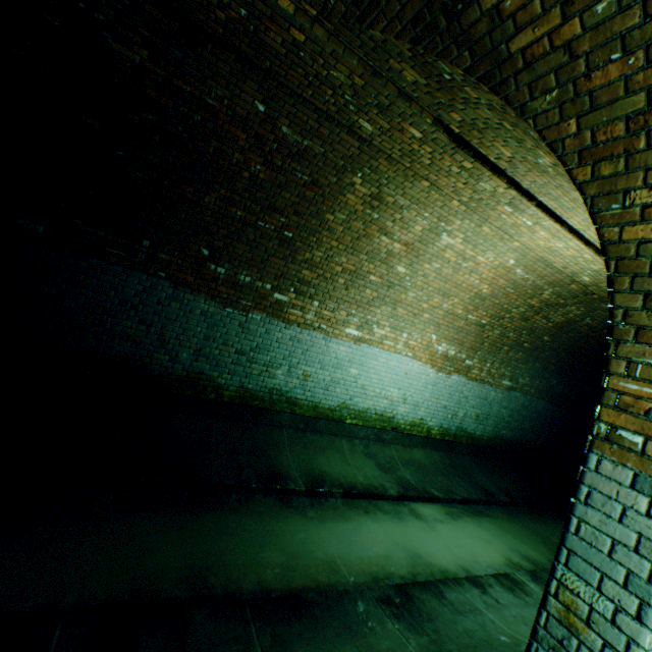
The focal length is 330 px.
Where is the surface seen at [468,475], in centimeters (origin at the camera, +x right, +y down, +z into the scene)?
(326, 342, 747)

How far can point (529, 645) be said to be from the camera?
6.09 feet

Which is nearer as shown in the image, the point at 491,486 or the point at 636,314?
the point at 636,314

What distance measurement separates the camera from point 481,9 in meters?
1.97

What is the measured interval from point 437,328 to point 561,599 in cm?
572

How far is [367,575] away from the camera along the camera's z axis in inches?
142

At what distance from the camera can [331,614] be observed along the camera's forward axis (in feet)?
9.20

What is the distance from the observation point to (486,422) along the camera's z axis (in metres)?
8.57

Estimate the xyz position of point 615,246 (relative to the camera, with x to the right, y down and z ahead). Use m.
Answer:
(1.66, -0.46, 1.87)

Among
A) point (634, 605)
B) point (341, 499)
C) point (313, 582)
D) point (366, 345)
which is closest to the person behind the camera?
point (634, 605)

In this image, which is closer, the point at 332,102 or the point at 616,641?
the point at 616,641

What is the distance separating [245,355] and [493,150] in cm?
448

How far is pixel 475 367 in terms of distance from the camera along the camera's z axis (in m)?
8.02

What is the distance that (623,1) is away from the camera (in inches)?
60.5

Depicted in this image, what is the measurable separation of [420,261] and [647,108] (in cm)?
446

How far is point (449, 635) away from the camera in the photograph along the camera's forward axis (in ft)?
9.62

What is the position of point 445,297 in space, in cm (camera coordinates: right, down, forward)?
(251, -59, 684)

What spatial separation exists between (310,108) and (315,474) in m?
5.12

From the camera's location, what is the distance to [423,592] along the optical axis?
3438 mm

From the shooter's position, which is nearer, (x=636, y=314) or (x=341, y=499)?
(x=636, y=314)

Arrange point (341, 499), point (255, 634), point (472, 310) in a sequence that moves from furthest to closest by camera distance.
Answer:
point (472, 310)
point (341, 499)
point (255, 634)

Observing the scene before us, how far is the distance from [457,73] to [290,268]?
3.65 meters

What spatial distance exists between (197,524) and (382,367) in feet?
14.4
